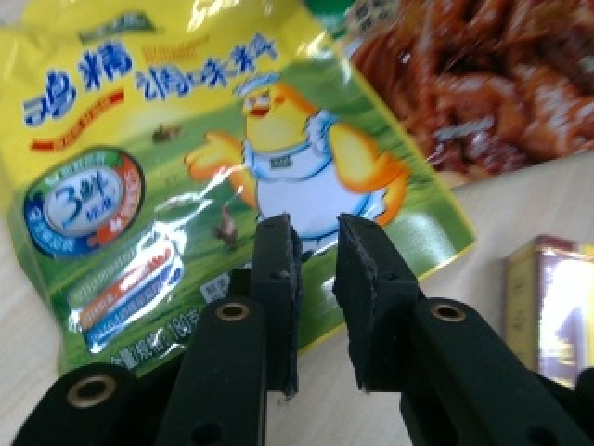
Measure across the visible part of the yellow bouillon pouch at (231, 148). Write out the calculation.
Physical span ~ 14.0 cm
Opposite edges: (14, 238), (369, 91)
Span in pixels = sqrt((369 - 14)**2 + (238 - 91)**2) = 384 px
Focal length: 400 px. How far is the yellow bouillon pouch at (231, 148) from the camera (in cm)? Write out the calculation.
Depth = focal length * physical span / span in pixels = 400 * 14.0 / 384 = 14.6 cm
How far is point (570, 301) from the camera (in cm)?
11.5
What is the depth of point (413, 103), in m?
0.165
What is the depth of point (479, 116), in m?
0.161
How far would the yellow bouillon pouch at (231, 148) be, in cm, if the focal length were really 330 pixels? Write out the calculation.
Depth = focal length * physical span / span in pixels = 330 * 14.0 / 384 = 12.0 cm
